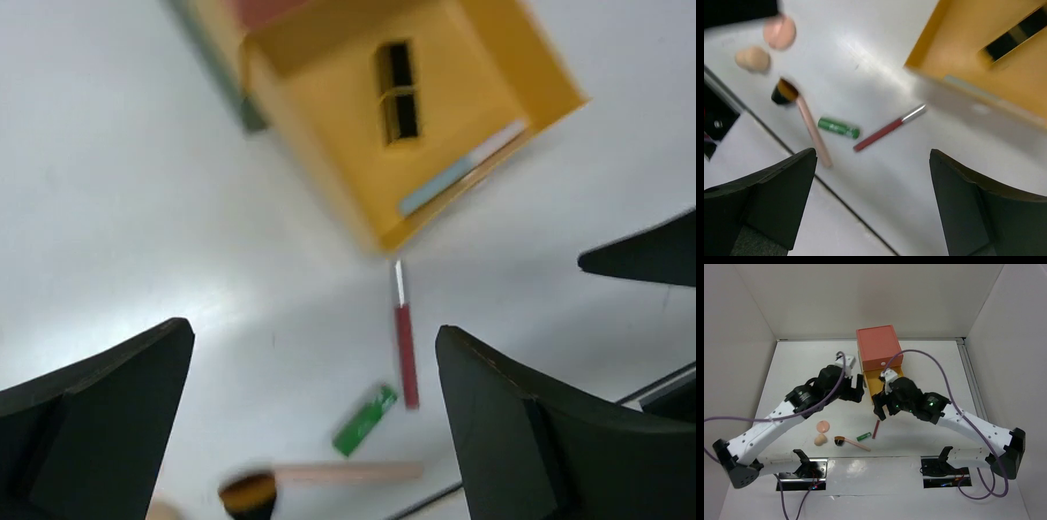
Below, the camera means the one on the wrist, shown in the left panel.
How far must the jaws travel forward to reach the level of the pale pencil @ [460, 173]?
about 201 millimeters

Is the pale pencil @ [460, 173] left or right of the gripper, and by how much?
right: 103 millimeters

